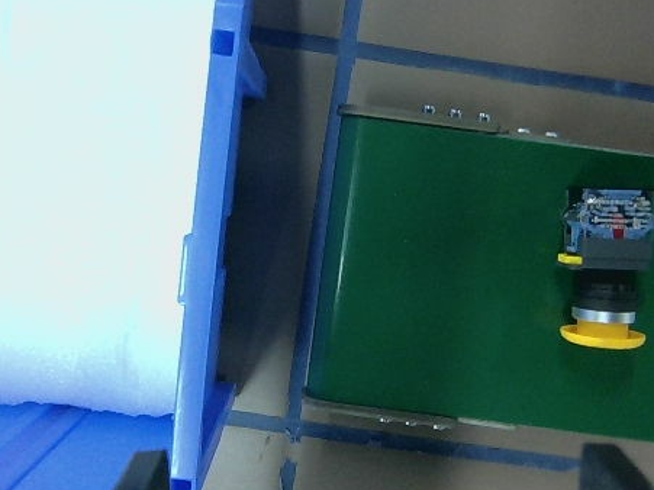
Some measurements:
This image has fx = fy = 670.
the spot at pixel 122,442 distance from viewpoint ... 0.364 m
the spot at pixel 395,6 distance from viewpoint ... 0.400 m
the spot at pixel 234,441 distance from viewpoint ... 0.428 m
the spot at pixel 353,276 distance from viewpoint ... 0.342 m
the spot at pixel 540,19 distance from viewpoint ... 0.402 m
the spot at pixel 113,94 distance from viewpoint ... 0.373 m
